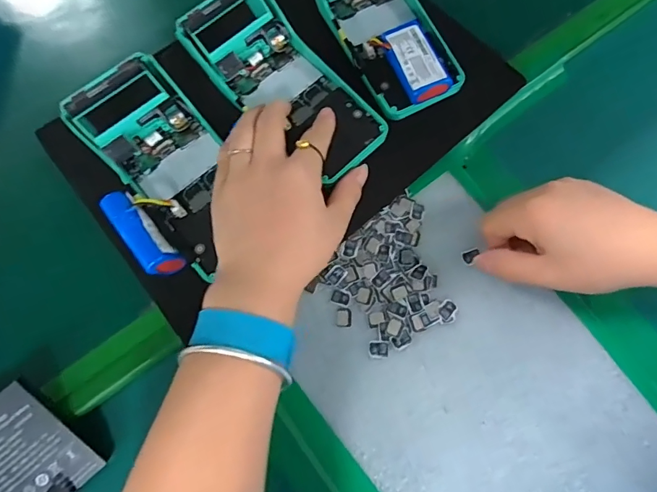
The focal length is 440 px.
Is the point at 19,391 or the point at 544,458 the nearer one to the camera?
the point at 544,458

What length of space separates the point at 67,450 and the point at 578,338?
374mm

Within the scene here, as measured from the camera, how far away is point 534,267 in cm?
28.3

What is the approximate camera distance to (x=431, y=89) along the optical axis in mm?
321

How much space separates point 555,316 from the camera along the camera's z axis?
1.051ft

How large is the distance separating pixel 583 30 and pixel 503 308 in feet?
0.88

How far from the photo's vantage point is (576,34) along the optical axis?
1.181 ft

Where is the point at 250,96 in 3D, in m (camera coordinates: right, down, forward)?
(-0.062, -0.126, 0.365)

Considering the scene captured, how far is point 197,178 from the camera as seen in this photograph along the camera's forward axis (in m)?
0.36

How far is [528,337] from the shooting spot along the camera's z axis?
0.32m

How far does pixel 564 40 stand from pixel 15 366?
1.745 ft

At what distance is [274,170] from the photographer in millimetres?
295

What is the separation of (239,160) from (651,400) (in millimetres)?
342

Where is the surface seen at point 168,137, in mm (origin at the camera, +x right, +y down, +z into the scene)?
(-127, -90, 368)

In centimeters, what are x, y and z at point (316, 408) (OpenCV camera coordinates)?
(-0.5, 11.7, 33.4)

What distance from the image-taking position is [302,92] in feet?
1.19

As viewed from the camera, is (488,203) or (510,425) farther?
(488,203)

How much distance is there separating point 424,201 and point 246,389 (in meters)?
0.20

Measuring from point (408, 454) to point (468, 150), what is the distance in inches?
9.62

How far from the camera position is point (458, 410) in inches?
12.55
